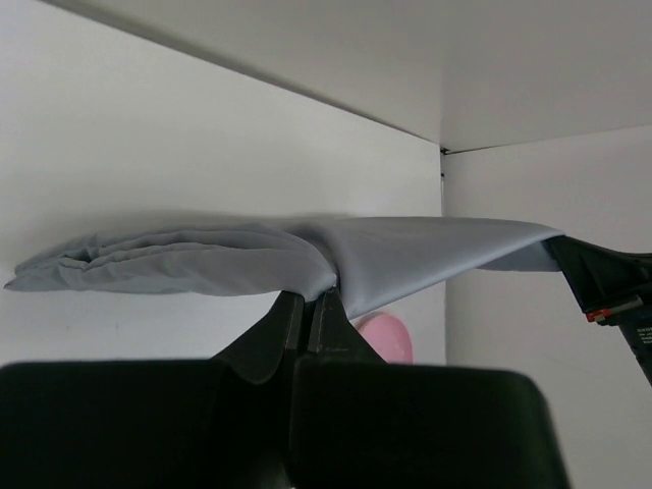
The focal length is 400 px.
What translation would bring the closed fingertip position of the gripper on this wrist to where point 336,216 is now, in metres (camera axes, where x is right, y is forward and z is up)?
(0.024, 0.518, 0.069)

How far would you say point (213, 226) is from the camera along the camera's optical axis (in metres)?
0.492

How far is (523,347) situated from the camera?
2.944ft

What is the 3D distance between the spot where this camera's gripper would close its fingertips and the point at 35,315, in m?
0.336

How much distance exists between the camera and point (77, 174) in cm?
38.7

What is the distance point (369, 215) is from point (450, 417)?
2.331ft

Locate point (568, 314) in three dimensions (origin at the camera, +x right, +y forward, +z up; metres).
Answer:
(0.512, 0.836, -0.139)

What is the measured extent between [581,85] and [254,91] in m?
0.463

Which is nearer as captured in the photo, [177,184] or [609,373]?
[177,184]

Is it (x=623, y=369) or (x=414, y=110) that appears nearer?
(x=414, y=110)

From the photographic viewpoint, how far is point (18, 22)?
356 mm

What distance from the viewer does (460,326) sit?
3.256 ft

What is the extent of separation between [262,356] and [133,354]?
0.401m

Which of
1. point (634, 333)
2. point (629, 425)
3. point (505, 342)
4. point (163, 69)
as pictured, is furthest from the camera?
point (505, 342)

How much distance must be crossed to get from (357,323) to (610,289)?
1.297 feet

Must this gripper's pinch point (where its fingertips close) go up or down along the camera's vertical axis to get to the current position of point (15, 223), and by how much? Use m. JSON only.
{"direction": "up", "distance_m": 0.038}

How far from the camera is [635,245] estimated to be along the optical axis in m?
0.760

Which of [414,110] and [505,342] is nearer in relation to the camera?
[414,110]

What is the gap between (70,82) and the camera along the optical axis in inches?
15.15

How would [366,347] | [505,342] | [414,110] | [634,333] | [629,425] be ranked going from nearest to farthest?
1. [366,347]
2. [634,333]
3. [414,110]
4. [629,425]
5. [505,342]

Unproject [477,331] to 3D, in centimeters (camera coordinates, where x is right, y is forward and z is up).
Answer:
(36.6, 96.4, -20.2)

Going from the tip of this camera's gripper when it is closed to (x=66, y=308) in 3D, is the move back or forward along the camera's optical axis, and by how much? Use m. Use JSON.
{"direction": "forward", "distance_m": 0.229}

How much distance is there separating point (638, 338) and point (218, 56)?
1.847ft

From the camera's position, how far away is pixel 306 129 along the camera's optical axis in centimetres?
62.1

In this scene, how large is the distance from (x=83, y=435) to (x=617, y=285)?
484mm

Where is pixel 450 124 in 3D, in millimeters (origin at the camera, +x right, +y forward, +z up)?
(242, 775, 240)

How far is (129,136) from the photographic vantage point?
1.392 ft
